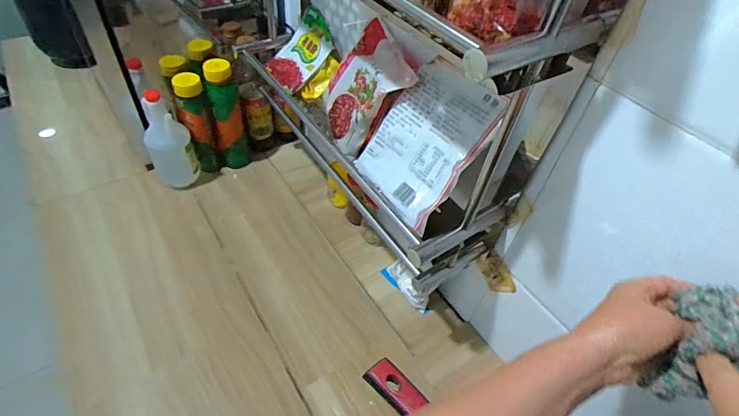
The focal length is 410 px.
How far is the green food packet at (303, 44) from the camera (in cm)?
77.4
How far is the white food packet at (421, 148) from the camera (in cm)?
54.7
